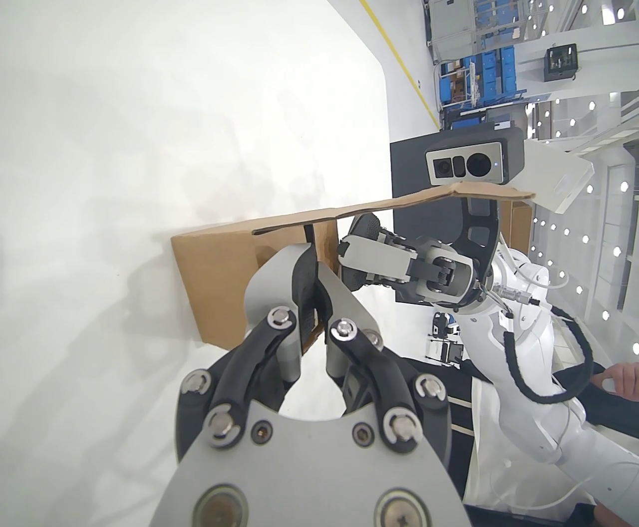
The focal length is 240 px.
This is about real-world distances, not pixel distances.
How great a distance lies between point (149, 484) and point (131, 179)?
190mm

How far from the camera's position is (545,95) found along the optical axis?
490.3cm

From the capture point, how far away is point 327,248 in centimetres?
16.3

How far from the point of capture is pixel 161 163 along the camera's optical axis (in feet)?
0.482

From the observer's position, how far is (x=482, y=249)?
21.2cm

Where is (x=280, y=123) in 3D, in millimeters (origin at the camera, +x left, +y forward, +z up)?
(31, 235, 144)

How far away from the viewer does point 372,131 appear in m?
0.431

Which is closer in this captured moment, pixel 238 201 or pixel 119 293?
pixel 119 293

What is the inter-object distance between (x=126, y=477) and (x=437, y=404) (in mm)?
182

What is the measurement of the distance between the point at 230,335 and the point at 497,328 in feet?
0.914

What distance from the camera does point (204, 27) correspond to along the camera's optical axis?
16.3 cm

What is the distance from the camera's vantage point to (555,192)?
0.835m

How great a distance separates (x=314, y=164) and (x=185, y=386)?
27.2 centimetres

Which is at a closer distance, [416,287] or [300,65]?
[416,287]

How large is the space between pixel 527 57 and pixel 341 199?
26.055ft

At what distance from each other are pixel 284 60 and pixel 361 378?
0.299m

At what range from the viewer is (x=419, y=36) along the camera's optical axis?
3.818m

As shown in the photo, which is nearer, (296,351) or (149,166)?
(296,351)

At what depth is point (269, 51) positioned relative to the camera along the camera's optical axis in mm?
218

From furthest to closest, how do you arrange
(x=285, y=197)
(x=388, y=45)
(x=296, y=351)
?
(x=388, y=45)
(x=285, y=197)
(x=296, y=351)

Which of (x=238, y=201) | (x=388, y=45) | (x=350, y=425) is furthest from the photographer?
(x=388, y=45)

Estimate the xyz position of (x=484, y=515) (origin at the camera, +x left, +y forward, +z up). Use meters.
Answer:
(-0.392, 0.474, -0.563)

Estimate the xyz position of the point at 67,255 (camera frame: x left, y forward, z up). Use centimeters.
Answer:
(12.1, 11.1, 0.6)
